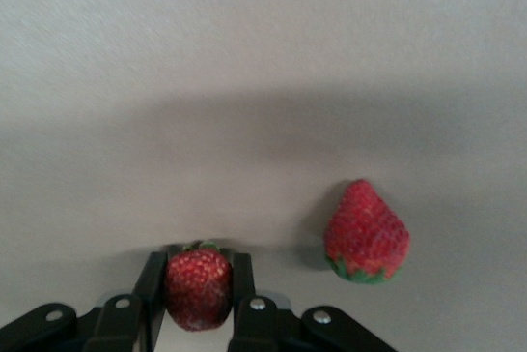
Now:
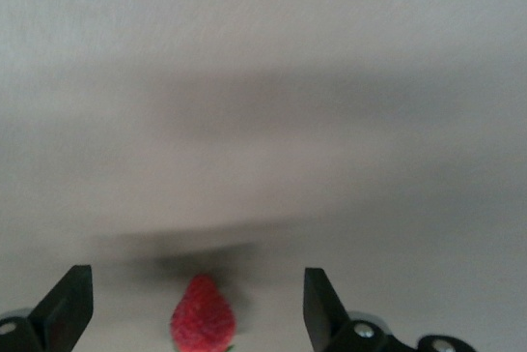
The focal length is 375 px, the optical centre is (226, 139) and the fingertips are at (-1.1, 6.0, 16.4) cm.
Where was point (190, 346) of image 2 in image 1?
[363, 256]
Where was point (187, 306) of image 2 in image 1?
[353, 210]
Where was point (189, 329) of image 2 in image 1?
[360, 235]
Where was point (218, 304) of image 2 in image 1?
[389, 211]
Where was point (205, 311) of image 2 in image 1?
[379, 215]
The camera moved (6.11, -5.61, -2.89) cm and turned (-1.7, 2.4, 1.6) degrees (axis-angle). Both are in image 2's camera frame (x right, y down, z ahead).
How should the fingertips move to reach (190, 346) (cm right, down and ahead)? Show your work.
In image 1: (363, 256)
Lens distortion: small
Corrected for the turn = (363, 256) rotated by (1.7, -2.4, -1.6) degrees = (347, 239)
Disparity in x = 347 − 190 = 157 px
Pixels from centre = 347 − 226 = 121 px
Depth = (focal length × move right − pixels from centre × move ahead) / disparity = (375 × 6.11 − 121 × (-2.89)) / 157 = (2291.25 − (-349.69)) / 157 = 2640.94 / 157 = 16.8 cm
Right of the camera = (x − centre x) × depth / focal length = (190 − 226) × 16.8 / 375 = -1.6 cm
Down from the camera = (y − centre y) × depth / focal length = (346 − 139) × 16.8 / 375 = 9.3 cm
Offset = (right, down, depth) − fingertips = (-1.6, 9.3, 16.8) − (-1.1, 6.0, 16.4) = (-0.5, 3.3, 0.4) cm
Would the fingertips close on that exact spot? no
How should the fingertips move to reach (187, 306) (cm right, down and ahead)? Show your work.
In image 1: (353, 210)
Lens distortion: small
Corrected for the turn = (353, 210) rotated by (1.7, -2.4, -1.6) degrees = (337, 194)
Disparity in x = 337 − 187 = 150 px
Pixels from centre = 337 − 226 = 111 px
Depth = (focal length × move right − pixels from centre × move ahead) / disparity = (375 × 6.11 − 111 × (-2.89)) / 150 = (2291.25 − (-320.79)) / 150 = 2612.04 / 150 = 17.4 cm
Right of the camera = (x − centre x) × depth / focal length = (187 − 226) × 17.4 / 375 = -1.8 cm
Down from the camera = (y − centre y) × depth / focal length = (306 − 139) × 17.4 / 375 = 7.7 cm
Offset = (right, down, depth) − fingertips = (-1.8, 7.7, 17.4) − (-1.1, 6.0, 16.4) = (-0.7, 1.7, 1.0) cm
Would the fingertips close on that exact spot? no
